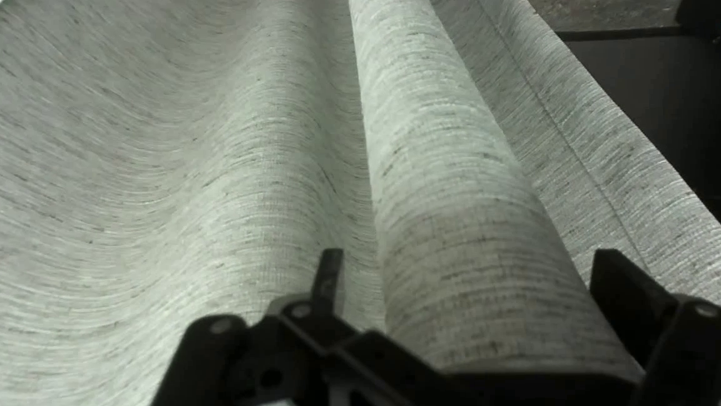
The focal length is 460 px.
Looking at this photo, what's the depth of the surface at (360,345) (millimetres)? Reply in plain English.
The surface at (360,345) appears at a camera distance of 94 millimetres.
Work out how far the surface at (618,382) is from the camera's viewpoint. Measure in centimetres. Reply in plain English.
Looking through the camera, the surface at (618,382) is about 9.1 centimetres away.
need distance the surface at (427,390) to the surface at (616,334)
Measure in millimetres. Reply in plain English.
Between the surface at (427,390) and the surface at (616,334), the distance is 86 millimetres.
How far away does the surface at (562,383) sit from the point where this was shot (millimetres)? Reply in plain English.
The estimated depth of the surface at (562,383) from the camera is 91 millimetres.
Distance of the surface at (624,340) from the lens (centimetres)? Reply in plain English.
The surface at (624,340) appears at a camera distance of 13.3 centimetres.
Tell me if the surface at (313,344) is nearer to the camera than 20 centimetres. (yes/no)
yes
